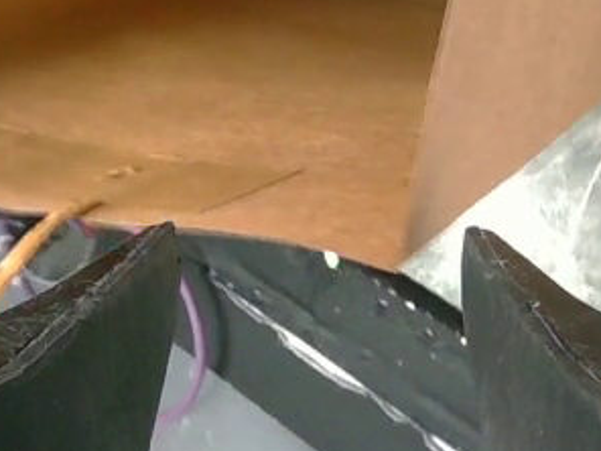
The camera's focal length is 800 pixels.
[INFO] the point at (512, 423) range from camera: 4 in
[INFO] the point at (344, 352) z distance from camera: 20 in
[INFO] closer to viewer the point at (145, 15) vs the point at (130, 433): the point at (130, 433)
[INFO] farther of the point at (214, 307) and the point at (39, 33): the point at (214, 307)
